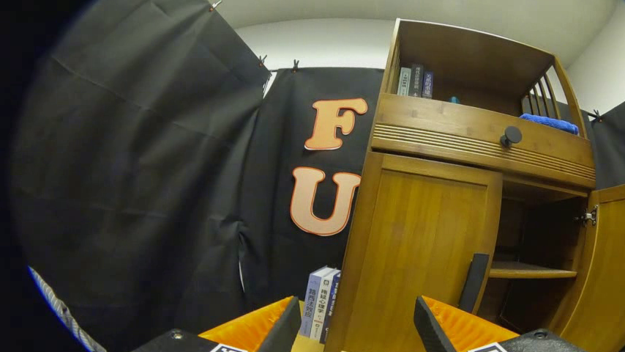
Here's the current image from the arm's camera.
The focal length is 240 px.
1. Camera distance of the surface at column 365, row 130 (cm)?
98.7 centimeters
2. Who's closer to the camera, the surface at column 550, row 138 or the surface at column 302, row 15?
the surface at column 550, row 138
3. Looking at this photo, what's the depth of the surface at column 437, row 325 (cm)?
8.8 centimeters
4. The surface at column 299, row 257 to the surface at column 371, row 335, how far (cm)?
66.5 centimeters
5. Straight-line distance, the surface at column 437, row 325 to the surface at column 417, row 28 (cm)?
90.6 centimeters
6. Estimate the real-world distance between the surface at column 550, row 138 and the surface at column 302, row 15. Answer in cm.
287.3 centimeters
